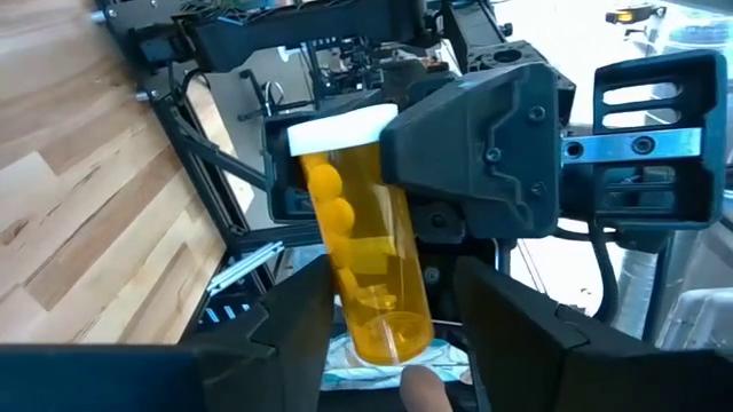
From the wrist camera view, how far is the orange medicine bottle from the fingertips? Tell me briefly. 0.022 meters.
